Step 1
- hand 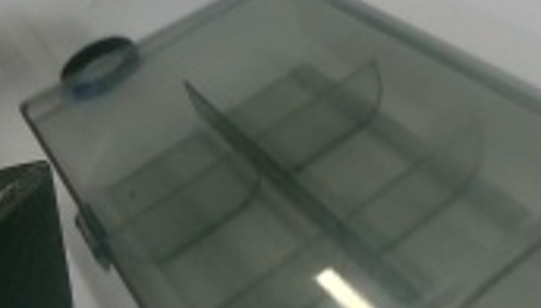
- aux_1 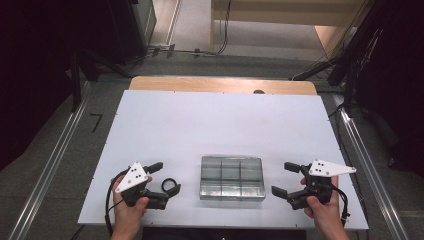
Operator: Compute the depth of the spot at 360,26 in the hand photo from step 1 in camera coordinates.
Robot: That's 25.8 cm.
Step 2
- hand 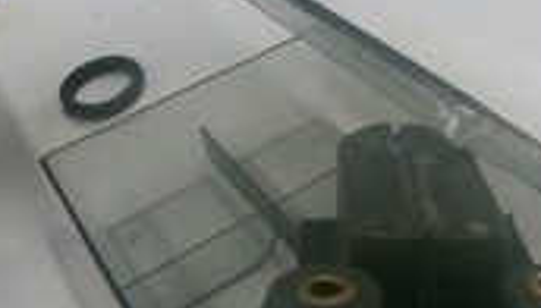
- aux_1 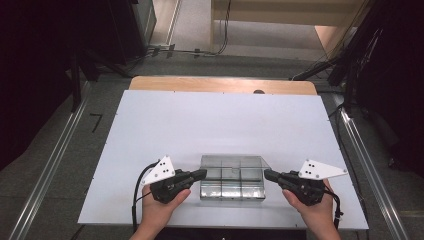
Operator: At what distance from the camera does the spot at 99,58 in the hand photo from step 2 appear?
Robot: Approximately 39.7 cm.
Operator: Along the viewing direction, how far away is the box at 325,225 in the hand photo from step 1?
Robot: Roughly 24.5 cm.
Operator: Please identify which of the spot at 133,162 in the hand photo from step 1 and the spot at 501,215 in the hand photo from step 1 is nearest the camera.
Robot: It's the spot at 501,215 in the hand photo from step 1.
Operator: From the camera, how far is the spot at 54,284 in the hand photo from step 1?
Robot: The camera is 8.9 cm from the spot at 54,284 in the hand photo from step 1.
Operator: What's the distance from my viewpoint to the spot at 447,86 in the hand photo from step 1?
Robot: I'd estimate 22.5 cm.
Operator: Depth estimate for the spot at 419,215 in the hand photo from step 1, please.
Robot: The camera is 23.4 cm from the spot at 419,215 in the hand photo from step 1.
